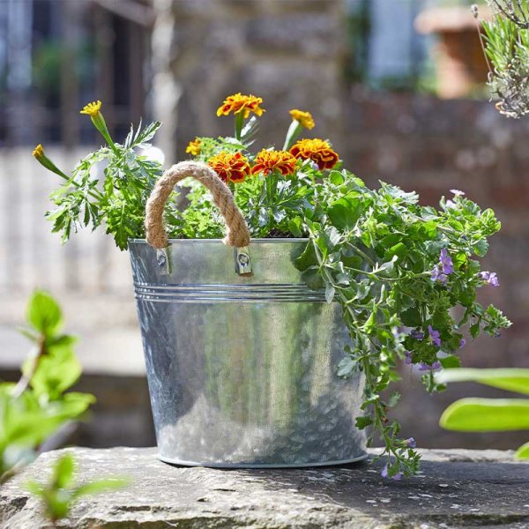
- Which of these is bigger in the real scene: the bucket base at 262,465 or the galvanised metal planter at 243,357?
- the galvanised metal planter
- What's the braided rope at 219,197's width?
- ~0.09 meters
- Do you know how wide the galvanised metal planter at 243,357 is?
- ~0.20 meters
